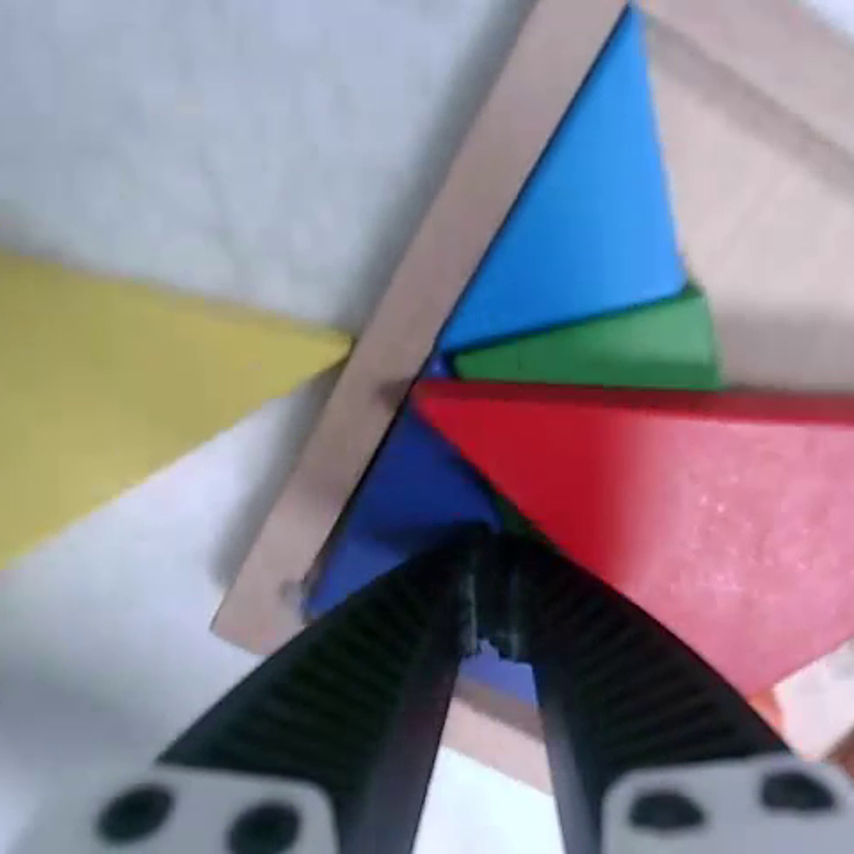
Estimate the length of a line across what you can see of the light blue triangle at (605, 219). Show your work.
Real size ≈ 2.2 cm
Edges: (531, 177), (678, 261)
Size in pixels = √((678 - 531)² + (261 - 177)²) = 169 px
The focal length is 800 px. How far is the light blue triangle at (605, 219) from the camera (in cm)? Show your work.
Depth = focal length × real size / size in pixels = 800 × 2.2 / 169 = 10.4 cm
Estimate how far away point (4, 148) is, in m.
0.108
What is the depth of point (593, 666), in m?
0.093
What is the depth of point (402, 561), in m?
0.124
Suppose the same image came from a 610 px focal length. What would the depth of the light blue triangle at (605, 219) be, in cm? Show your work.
Depth = focal length × real size / size in pixels = 610 × 2.2 / 169 = 7.9 cm
